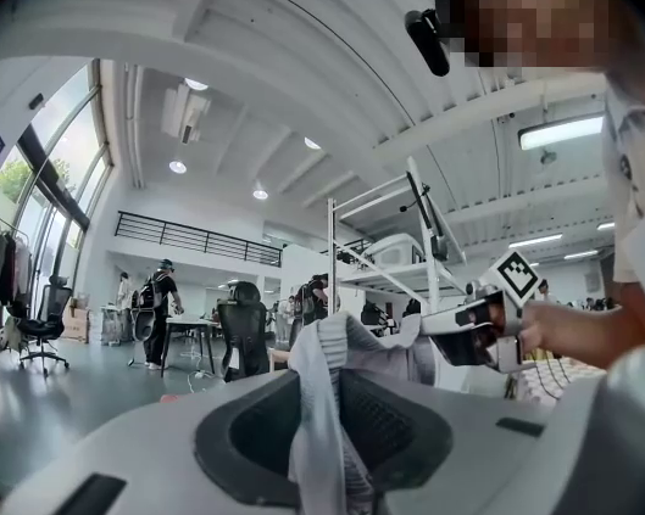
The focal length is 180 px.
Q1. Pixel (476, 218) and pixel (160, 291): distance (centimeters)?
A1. 508.3 cm

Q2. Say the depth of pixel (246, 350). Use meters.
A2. 1.259 m

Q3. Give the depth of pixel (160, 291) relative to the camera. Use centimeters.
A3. 206.8 cm

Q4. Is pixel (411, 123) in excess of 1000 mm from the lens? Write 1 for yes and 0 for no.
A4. 1

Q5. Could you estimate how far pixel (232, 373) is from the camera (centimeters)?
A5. 116.2 cm

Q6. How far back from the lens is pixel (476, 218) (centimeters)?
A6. 261.4 cm

